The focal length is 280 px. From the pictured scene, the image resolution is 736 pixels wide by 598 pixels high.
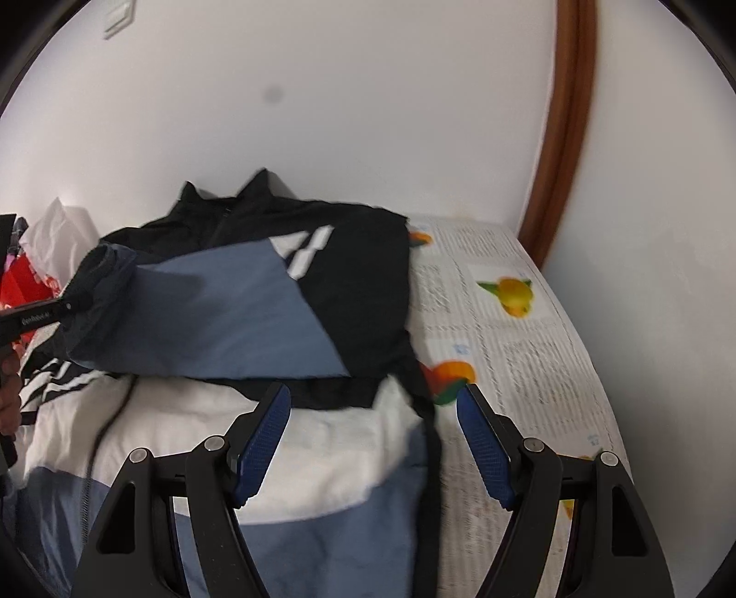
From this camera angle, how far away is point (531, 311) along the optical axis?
32.7 cm

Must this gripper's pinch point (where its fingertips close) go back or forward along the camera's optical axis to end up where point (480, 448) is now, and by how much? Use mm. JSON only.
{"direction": "back", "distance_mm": 46}

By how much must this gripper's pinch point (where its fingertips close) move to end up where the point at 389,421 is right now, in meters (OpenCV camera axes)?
(0.012, 0.046, 0.078)

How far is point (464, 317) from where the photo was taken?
1.045 feet

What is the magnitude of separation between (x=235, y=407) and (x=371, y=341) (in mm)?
133

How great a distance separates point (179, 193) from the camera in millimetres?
427

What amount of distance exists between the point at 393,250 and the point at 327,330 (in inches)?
5.58

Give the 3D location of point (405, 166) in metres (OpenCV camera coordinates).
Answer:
(0.054, -0.242, 0.424)

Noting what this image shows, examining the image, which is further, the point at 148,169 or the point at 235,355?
the point at 148,169

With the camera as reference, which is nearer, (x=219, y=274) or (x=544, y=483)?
(x=544, y=483)

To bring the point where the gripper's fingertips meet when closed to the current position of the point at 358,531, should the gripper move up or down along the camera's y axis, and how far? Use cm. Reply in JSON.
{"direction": "down", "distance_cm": 9.5}

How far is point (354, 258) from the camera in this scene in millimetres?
330

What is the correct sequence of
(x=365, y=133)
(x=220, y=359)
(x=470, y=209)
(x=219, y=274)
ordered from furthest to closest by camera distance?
(x=470, y=209)
(x=365, y=133)
(x=219, y=274)
(x=220, y=359)

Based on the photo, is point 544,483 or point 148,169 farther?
point 148,169

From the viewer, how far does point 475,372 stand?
0.264m

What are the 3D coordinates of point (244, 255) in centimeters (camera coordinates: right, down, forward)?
(-16.7, -7.4, 34.0)

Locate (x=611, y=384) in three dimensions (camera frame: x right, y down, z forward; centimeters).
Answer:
(35.0, 10.5, 29.8)

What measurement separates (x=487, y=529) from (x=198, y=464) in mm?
209

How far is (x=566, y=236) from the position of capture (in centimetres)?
40.5

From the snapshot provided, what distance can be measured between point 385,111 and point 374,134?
0.140 ft

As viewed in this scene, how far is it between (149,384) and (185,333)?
0.067 m

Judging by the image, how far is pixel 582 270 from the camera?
0.372m

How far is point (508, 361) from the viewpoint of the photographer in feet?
0.902

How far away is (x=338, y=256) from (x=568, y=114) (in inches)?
17.10

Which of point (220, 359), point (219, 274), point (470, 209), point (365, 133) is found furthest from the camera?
point (470, 209)

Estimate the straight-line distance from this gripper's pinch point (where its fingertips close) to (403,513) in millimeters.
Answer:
81

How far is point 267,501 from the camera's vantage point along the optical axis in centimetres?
15.5
